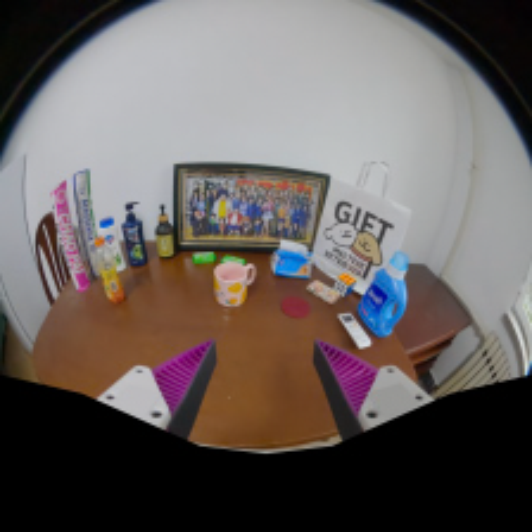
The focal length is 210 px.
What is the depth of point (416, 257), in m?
1.157
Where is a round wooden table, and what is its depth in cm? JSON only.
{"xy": [167, 333], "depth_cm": 46.7}
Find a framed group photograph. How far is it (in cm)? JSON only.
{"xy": [250, 205], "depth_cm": 78.9}
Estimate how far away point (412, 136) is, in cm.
72.8
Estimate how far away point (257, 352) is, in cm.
46.7
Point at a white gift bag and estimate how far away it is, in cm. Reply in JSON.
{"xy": [362, 226], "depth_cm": 62.8}
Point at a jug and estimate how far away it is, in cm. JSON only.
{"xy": [383, 293], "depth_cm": 51.5}
